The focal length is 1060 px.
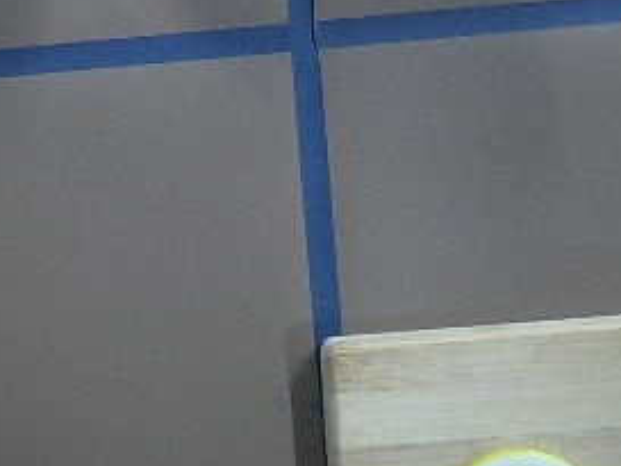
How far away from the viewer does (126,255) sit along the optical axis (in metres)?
0.367

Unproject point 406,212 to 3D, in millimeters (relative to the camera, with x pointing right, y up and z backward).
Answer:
(33, 7, -381)

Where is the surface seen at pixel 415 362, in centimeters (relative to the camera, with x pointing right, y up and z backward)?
(3.5, -4.4, -36.9)

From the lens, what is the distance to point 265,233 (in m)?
0.374

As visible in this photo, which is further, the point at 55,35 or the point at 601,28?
the point at 601,28

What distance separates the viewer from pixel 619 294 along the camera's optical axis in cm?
39.2

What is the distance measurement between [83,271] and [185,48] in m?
0.086

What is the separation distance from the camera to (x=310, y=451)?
0.377m

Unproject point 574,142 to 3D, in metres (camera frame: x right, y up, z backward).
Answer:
(0.091, 0.032, -0.390)

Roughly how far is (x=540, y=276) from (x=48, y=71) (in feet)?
0.613

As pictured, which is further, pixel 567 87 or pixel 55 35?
pixel 567 87

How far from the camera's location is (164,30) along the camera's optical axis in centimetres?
36.8

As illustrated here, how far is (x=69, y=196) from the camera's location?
36.4 centimetres

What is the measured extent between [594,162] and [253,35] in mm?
128

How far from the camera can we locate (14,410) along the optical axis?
0.362 m

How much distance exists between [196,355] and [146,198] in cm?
5.8

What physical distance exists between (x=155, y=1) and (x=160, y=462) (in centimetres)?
16.3

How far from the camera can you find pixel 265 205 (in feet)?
1.227

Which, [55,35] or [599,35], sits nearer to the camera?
[55,35]

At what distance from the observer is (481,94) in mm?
385

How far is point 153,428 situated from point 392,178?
12.2 cm
